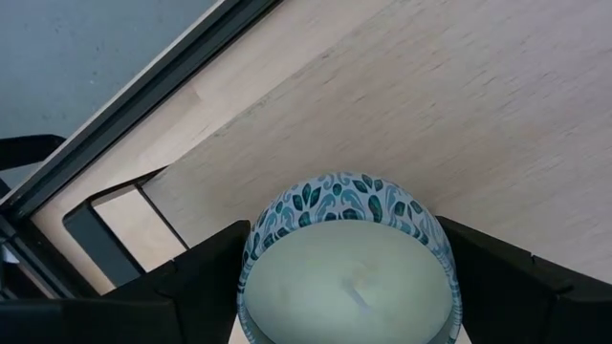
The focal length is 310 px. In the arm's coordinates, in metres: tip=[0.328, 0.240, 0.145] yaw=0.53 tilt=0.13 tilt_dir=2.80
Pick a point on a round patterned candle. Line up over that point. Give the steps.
Round patterned candle: at (349, 280)
Where the gripper would land: (336, 229)
Offset right in the image ~ 0.003 m
Offset up in the image ~ -0.002 m
Image right, in the arm's axes = (cos(yaw), sin(yaw)) = (cos(0.53), sin(0.53)) = (0.863, 0.506)
Image up, in the arm's axes = (-sin(yaw), cos(yaw)) = (-0.506, 0.863)
Move = offset right * image right + offset up * image up = 0.003 * (0.863, 0.506) + (-0.002) * (-0.506, 0.863) = (0.004, 0.000) m
Target = tip + move = (0.328, 0.240) + (0.004, 0.000) = (0.332, 0.240) m
Length of the move = sqrt(0.004**2 + 0.000**2) = 0.004 m
Lined up before moving (within 0.02 m)? 0.004 < 0.02, so yes
